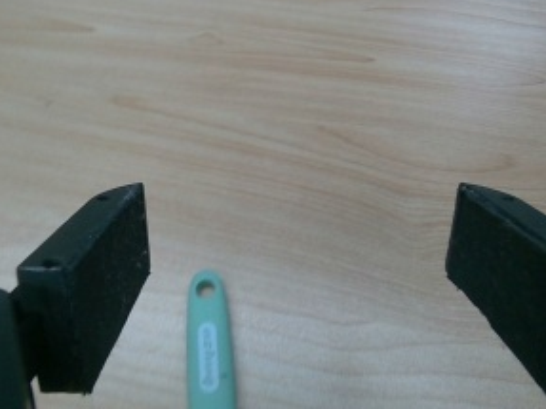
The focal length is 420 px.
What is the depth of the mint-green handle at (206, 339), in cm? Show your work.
Actual size ≈ 1.7 cm
Endpoints: (187, 339), (231, 339)
Size in pixels = 231 - 187 = 44 px
Distance = focal length × actual size / size in pixels = 420 × 1.7 / 44 = 16.2 cm
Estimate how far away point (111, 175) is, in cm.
20.5
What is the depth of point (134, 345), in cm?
16.3
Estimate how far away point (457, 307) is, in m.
0.17
